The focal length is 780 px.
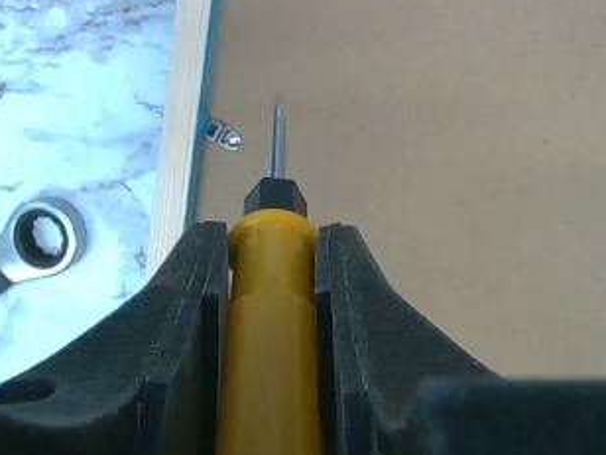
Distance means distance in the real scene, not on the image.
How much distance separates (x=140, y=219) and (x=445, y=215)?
13.9cm

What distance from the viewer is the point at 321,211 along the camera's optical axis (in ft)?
1.073

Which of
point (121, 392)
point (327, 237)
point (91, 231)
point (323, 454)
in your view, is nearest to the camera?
point (323, 454)

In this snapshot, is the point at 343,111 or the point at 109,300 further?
the point at 109,300

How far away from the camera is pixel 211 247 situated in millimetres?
124

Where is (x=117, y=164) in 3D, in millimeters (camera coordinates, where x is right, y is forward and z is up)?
(-85, 353, 29)

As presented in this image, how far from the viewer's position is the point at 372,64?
308mm

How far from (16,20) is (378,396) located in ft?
1.163

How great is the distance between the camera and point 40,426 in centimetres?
3.4

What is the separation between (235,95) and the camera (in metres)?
0.324

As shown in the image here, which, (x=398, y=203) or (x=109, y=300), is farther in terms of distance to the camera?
(x=109, y=300)

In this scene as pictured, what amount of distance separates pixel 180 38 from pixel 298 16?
53 mm

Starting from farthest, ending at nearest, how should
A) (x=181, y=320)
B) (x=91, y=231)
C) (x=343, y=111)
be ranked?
(x=91, y=231), (x=343, y=111), (x=181, y=320)

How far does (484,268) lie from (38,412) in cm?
29.7

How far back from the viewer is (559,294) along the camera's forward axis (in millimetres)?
317

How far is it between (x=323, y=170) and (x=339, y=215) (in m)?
0.020

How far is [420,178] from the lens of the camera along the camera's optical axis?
0.315 m

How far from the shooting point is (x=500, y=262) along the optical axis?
317mm

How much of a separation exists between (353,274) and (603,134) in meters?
0.227

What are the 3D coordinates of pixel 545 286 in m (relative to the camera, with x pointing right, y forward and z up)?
(0.099, 0.316, -0.023)

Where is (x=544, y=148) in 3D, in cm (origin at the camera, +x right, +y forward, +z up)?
(9.7, 30.7, 3.2)

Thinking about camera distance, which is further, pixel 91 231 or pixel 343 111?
pixel 91 231

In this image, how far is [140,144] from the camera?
348 millimetres
